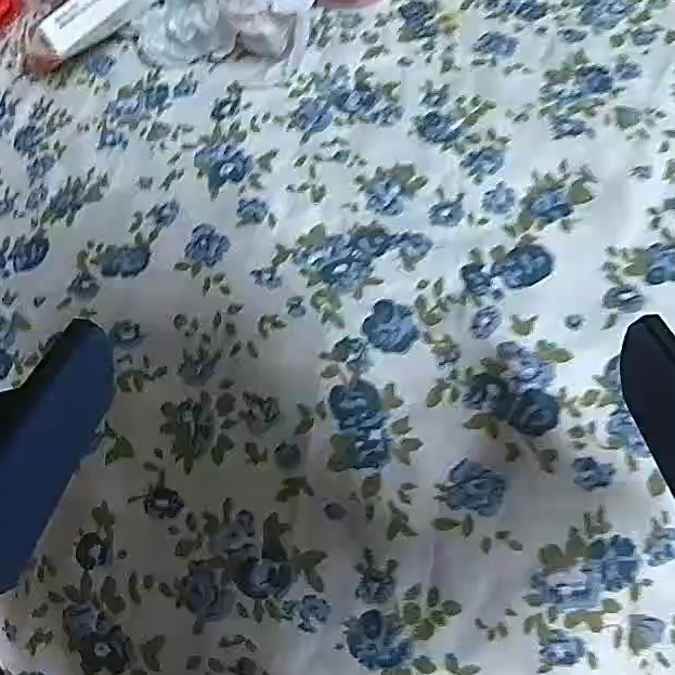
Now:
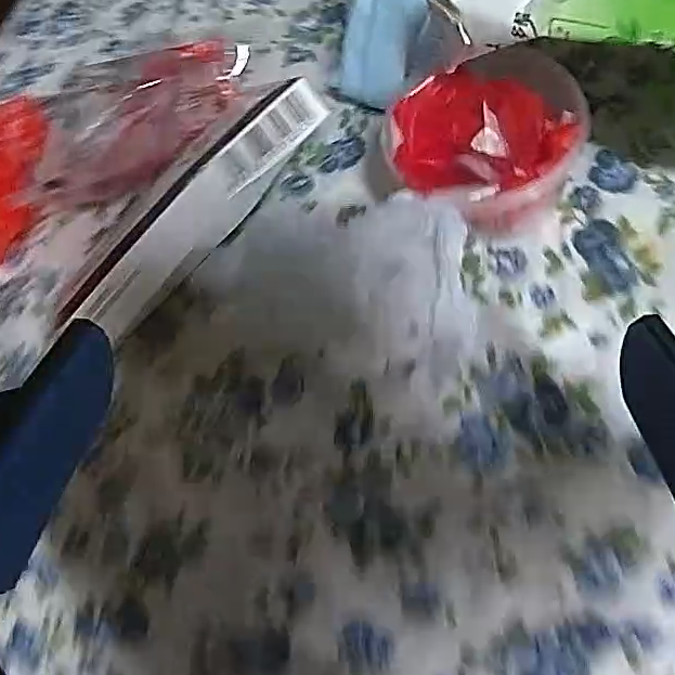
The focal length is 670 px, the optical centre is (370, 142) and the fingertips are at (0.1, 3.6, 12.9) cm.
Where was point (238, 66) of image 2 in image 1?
out of view
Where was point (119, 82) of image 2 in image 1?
out of view
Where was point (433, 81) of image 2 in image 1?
out of view
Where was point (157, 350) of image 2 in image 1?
[96, 76]
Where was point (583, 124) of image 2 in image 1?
out of view
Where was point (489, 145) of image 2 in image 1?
out of view
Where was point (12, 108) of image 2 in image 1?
out of view
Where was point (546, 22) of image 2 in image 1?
out of view
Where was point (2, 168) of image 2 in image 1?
out of view
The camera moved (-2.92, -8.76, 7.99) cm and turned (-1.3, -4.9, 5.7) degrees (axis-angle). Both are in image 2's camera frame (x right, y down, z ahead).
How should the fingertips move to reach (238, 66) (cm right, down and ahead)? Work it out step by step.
Match in image 1: out of view, so can't triangulate
Depth by eye ≈ 24.0 cm
Right of the camera = (x − centre x) × depth ÷ focal length = (238 − 370) × 24.0 ÷ 670 = -4.7 cm
Down from the camera = (y − centre y) × depth ÷ focal length = (66 − 142) × 24.0 ÷ 670 = -2.7 cm
Offset = (right, down, depth) − fingertips = (-4.7, -2.7, 24.0) − (0.1, 3.6, 12.9) = (-4.8, -6.3, 11.1) cm
Would the fingertips close on that exact spot? no
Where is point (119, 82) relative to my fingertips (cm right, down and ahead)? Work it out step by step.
Match in image 1: out of view, so can't triangulate
Depth by eye ≈ 24.1 cm
Right of the camera ≈ -9.5 cm
Down from the camera ≈ -2.3 cm
Offset = (right, down, depth) − fingertips = (-9.5, -2.3, 24.1) − (0.1, 3.6, 12.9) = (-9.6, -5.9, 11.2) cm
Would the fingertips close on that exact spot? no
